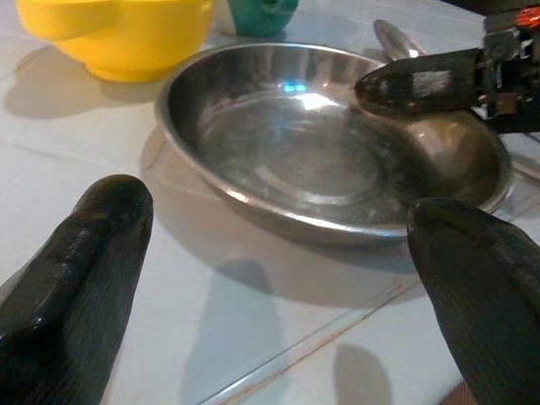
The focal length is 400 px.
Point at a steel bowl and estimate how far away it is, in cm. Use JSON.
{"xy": [266, 118], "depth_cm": 22.9}
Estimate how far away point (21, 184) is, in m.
0.168
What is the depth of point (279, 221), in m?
0.146
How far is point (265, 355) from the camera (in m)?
0.122
